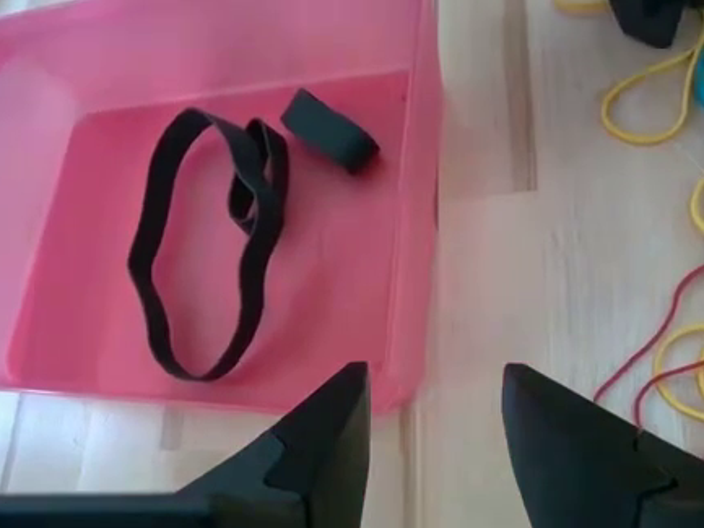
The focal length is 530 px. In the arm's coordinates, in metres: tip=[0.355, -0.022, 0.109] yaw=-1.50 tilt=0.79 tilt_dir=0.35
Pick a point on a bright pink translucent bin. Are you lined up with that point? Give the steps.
Bright pink translucent bin: at (4, 304)
Going straight down, the gripper lands at: (489, 445)
Offset right in the picture ~ -0.255 m
Offset up in the picture ~ 0.080 m
Picture right, in the arm's axes = (cos(yaw), sin(yaw)) = (cos(-1.50), sin(-1.50)) = (0.071, -0.997)
Picture up, in the arm's axes = (-sin(yaw), cos(yaw)) = (0.997, 0.071)
Move = offset right * picture right + offset up * picture up = -0.255 * (0.071, -0.997) + 0.080 * (0.997, 0.071) = (0.062, 0.260) m
New position = tip + move = (0.355, -0.022) + (0.062, 0.260) = (0.417, 0.238) m
Distance to move = sqrt(0.062**2 + 0.260**2) = 0.267 m
Lined up (within 0.02 m)? 0.267 >= 0.02, so no
